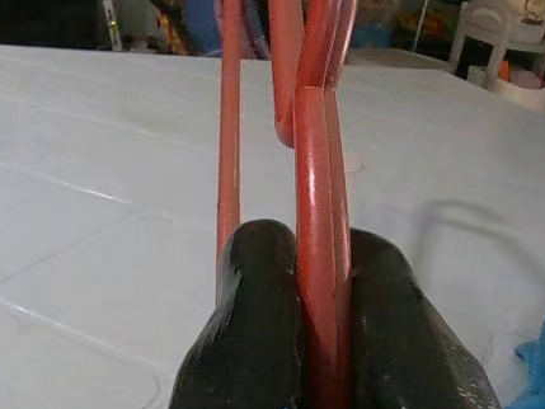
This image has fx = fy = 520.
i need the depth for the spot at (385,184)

Its depth is about 0.411 meters.

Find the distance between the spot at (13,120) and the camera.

The depth is 0.440 meters.

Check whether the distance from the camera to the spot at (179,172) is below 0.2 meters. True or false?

False

